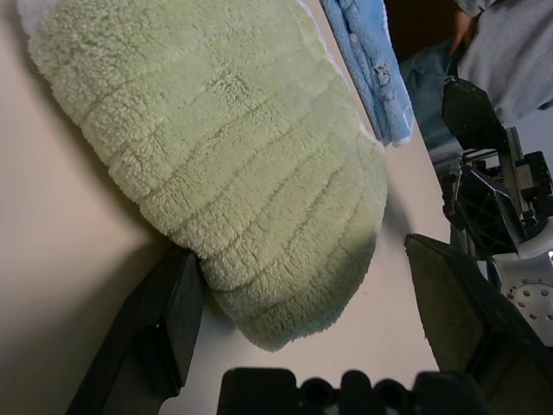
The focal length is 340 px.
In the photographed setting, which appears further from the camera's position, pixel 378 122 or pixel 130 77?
pixel 378 122

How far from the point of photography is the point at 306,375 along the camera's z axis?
158 mm

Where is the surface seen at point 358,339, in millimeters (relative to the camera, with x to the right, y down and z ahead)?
(50, 81, 212)

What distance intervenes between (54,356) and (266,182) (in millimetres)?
70

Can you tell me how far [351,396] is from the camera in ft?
0.20

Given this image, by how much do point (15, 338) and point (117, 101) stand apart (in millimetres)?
60

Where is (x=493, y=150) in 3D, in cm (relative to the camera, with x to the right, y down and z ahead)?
(16.2, -4.5, 25.4)

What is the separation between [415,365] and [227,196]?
0.27 metres

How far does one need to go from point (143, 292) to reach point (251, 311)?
35 mm

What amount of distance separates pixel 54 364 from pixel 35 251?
0.03 meters

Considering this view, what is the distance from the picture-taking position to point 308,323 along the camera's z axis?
108mm

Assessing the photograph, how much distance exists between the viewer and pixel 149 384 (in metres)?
0.07

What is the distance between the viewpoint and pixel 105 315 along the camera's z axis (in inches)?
3.55

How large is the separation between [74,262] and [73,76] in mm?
48

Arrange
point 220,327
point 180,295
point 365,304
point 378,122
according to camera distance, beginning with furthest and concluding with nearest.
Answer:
point 378,122 → point 365,304 → point 220,327 → point 180,295

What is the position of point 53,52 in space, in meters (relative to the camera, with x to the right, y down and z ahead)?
(-0.058, -0.041, 0.086)

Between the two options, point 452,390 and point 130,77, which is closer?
point 452,390

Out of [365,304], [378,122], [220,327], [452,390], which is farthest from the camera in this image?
[378,122]

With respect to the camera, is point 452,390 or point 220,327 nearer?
point 452,390

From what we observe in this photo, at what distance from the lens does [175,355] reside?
8.0cm

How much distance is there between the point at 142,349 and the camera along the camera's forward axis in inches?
2.84

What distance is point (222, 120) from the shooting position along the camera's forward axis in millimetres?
103

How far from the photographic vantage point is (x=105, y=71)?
87 millimetres
